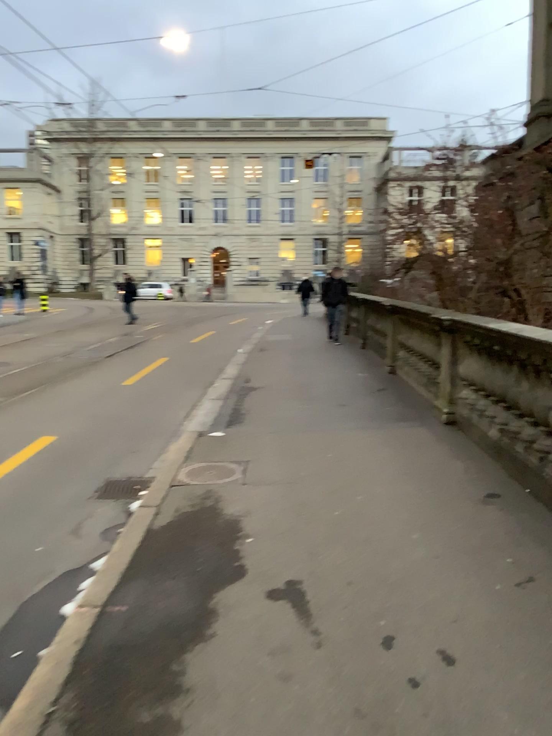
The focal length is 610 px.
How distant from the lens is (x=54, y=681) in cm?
232

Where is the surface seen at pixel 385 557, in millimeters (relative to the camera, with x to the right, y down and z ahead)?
(587, 1052, 3234)

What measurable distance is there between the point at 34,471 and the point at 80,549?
1.56 m

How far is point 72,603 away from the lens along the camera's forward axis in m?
2.95

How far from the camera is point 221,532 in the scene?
3615 millimetres

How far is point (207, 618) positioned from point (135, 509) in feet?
4.98

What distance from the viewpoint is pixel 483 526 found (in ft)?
11.7

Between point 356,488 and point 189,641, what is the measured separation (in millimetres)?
1974

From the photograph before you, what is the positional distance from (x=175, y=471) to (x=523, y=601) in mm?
2788

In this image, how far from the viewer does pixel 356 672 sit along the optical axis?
2311 mm

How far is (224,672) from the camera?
233 centimetres

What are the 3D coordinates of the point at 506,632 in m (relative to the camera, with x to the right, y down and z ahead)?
(0.96, 1.13, 2.53)

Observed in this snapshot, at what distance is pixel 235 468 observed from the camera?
475 cm

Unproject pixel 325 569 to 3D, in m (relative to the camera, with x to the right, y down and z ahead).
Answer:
(0.26, 1.08, 3.13)

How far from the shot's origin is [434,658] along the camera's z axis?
7.79 feet

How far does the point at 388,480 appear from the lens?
441 centimetres
